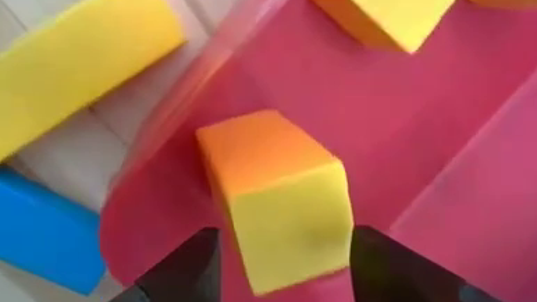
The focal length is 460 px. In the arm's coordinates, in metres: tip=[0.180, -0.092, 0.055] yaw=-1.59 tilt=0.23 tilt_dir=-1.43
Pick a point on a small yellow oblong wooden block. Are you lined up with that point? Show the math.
Small yellow oblong wooden block: at (278, 177)
Where the gripper would land: (280, 243)
Error right in the image ≈ 0.000 m
Error up in the image ≈ 0.016 m
Image right, in the arm's axes = (cos(yaw), sin(yaw)) = (cos(-1.59), sin(-1.59)) = (-0.019, -1.000)
Image up, in the arm's axes = (-sin(yaw), cos(yaw)) = (1.000, -0.019)
Move = error right × image right + error up × image up = 0.000 × (-0.019, -1.000) + 0.016 × (1.000, -0.019) = (0.016, 0.000) m
Target = tip + move = (0.180, -0.092) + (0.016, 0.000) = (0.196, -0.092) m
Length of the move = √(0.016² + 0.000²) = 0.016 m
Lined up (within 0.02 m)? 0.016 < 0.02, so yes
